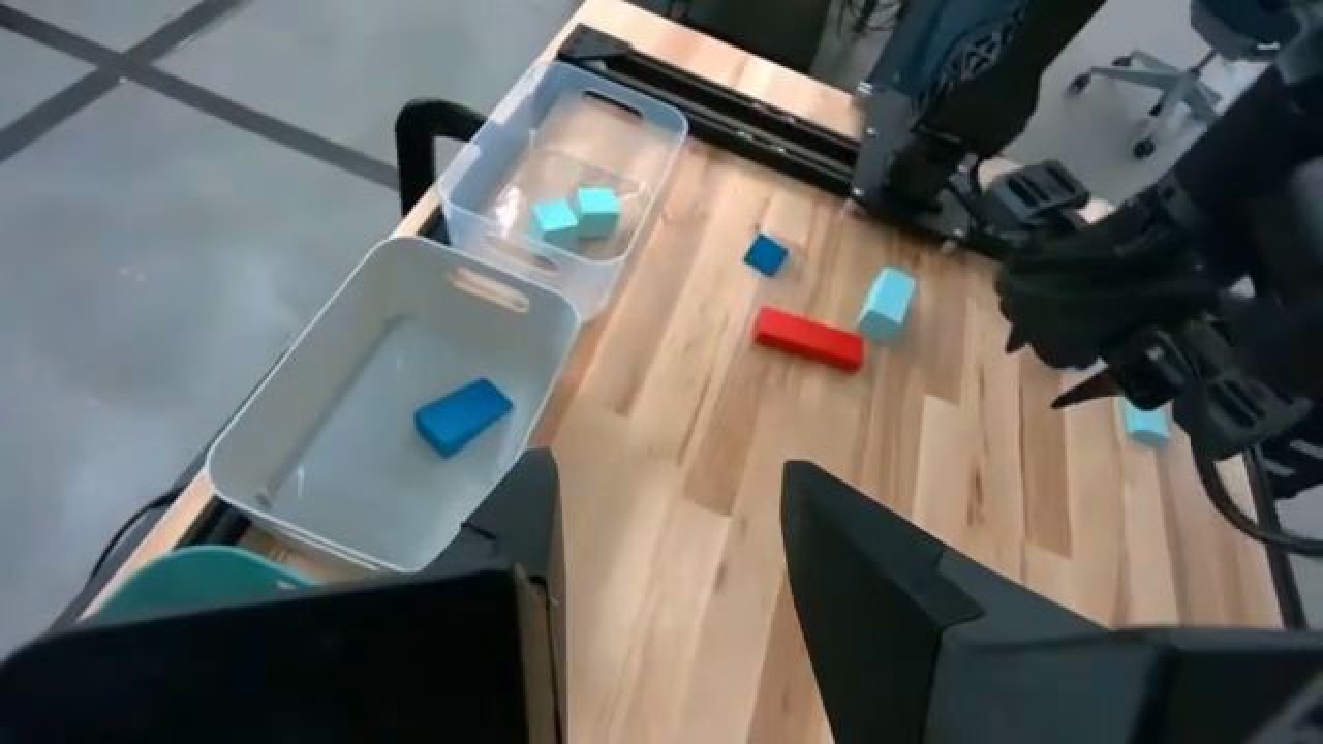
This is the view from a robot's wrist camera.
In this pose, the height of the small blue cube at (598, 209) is 3.1 cm.
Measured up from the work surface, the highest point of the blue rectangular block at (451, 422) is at 2.5 cm.
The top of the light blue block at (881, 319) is 2.8 cm above the work surface.
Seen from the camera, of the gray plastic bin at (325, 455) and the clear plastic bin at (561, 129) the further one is the clear plastic bin.
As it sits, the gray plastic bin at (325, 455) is 6.7 cm tall.
